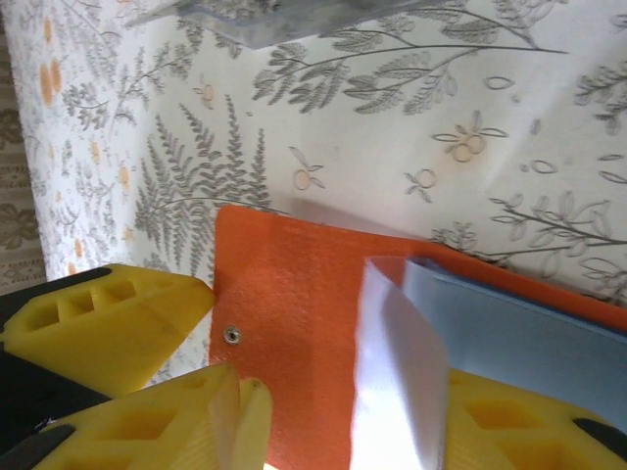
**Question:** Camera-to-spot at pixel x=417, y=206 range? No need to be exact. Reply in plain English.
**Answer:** The distance between the camera and the spot at pixel x=417, y=206 comes out to 12 cm.

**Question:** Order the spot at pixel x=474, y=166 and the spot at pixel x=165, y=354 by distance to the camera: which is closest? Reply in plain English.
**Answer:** Between the spot at pixel x=474, y=166 and the spot at pixel x=165, y=354, the lens is nearest to the spot at pixel x=474, y=166.

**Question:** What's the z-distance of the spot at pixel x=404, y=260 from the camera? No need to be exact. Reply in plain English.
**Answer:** From the lens, the spot at pixel x=404, y=260 is about 11 cm away.

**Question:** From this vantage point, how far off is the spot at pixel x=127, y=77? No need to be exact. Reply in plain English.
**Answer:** The picture puts the spot at pixel x=127, y=77 at a depth of 24 cm.

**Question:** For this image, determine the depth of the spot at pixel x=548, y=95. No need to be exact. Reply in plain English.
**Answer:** In camera coordinates, the spot at pixel x=548, y=95 has a depth of 9 cm.

